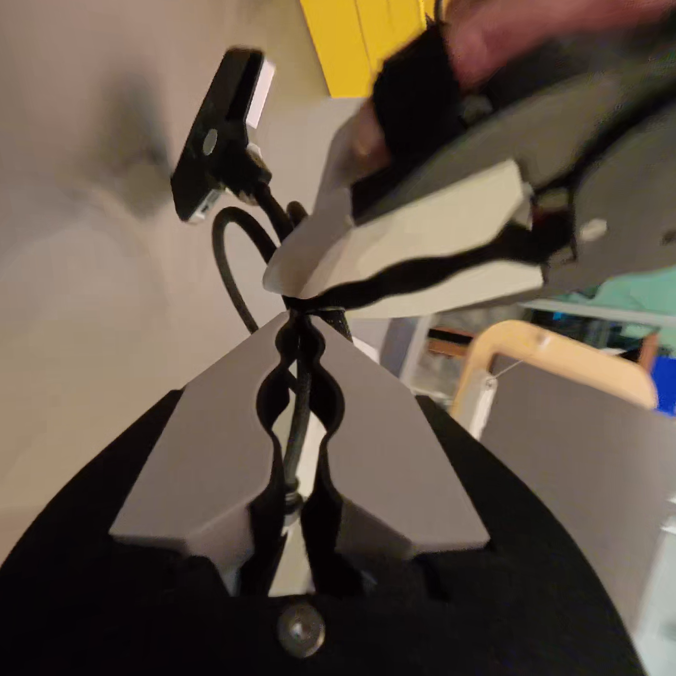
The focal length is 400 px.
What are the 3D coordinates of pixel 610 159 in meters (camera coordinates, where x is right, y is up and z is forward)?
(0.057, 0.038, 0.095)

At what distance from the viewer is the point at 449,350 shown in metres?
2.944

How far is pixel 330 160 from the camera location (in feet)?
0.461

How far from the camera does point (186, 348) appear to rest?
29.6 cm

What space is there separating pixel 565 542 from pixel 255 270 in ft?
1.032

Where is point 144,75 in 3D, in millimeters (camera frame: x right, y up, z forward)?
(-117, 154, 232)

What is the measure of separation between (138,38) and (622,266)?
26.8 cm

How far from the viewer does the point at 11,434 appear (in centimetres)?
20.1

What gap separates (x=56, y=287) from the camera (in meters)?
0.209

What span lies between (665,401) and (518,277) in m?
1.734

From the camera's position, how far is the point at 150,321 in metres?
0.265

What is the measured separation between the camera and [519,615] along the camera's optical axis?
0.184ft

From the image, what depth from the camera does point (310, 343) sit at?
0.121m

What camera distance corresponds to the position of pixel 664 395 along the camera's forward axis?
1.506 m

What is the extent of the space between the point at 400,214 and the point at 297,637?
96 mm

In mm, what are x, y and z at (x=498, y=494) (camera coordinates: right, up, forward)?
(28, -29, 74)
